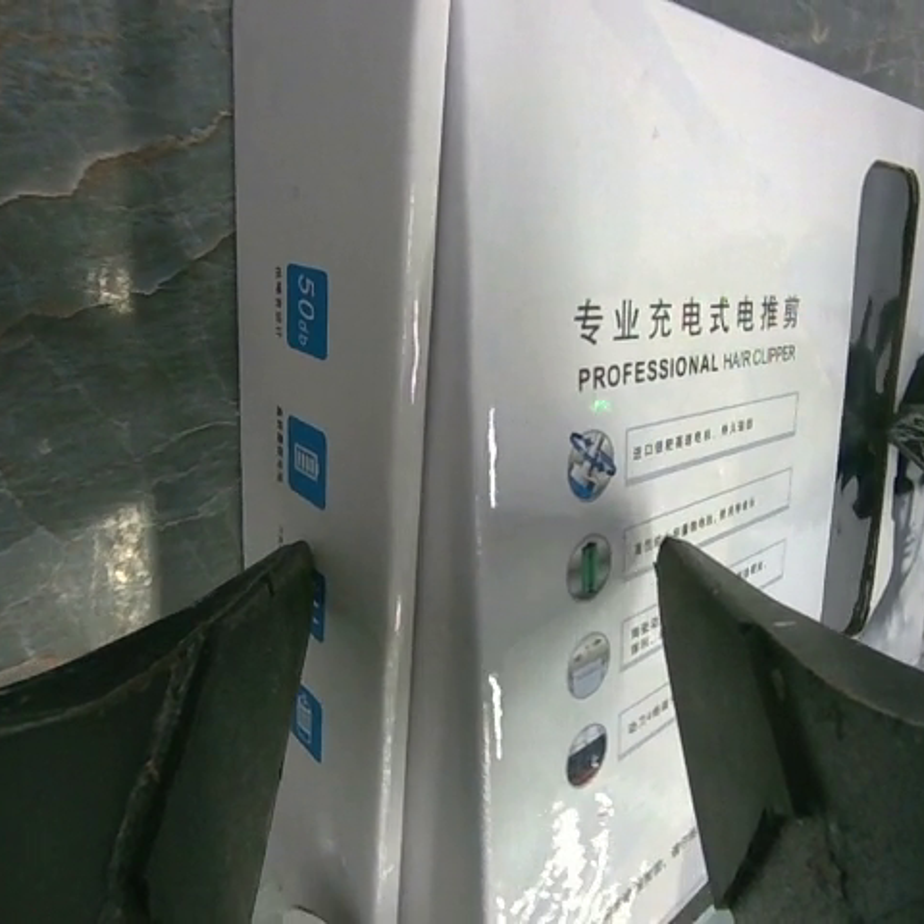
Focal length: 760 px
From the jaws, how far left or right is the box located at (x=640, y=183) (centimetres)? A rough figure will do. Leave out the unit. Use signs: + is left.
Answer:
-3
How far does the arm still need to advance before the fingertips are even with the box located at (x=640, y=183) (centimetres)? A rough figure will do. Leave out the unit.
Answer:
5
